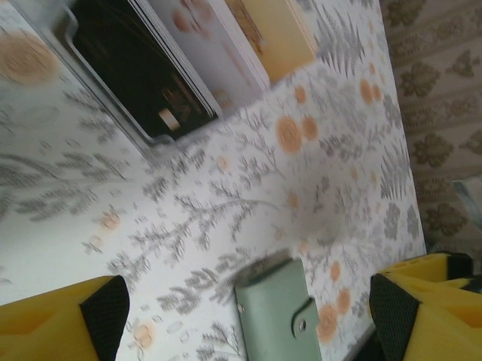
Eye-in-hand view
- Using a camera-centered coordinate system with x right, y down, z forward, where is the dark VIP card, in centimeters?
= (-6.8, -7.4, 15.1)
